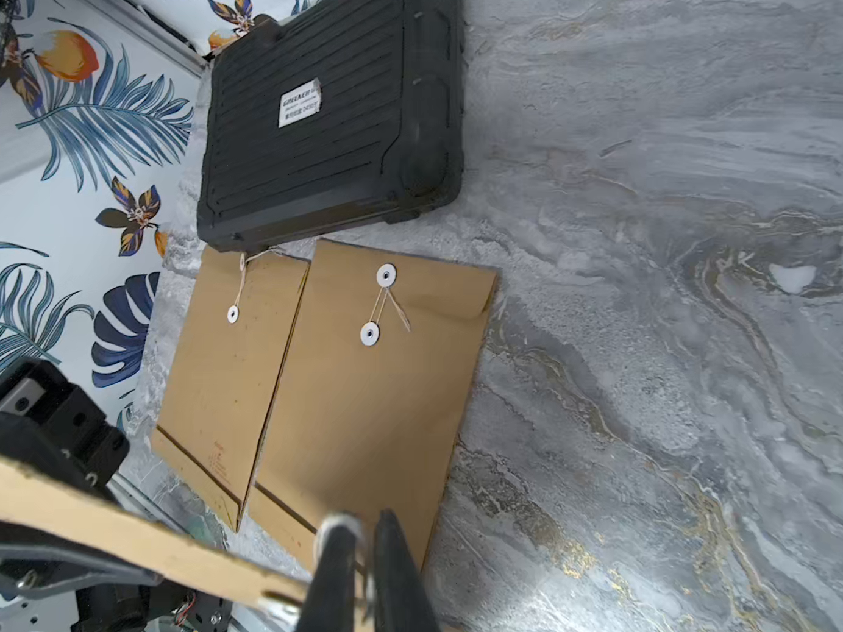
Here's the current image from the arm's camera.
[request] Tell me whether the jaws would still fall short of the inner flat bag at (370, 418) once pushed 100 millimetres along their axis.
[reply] yes
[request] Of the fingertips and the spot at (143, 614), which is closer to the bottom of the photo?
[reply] the spot at (143, 614)
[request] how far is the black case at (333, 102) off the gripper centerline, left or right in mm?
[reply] left: 41 millimetres
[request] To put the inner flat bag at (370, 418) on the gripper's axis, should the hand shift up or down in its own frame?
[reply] down
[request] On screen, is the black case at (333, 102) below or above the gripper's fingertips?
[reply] above
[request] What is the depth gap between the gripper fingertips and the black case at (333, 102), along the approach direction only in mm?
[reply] 420 millimetres
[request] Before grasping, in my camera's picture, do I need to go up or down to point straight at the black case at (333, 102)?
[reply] up
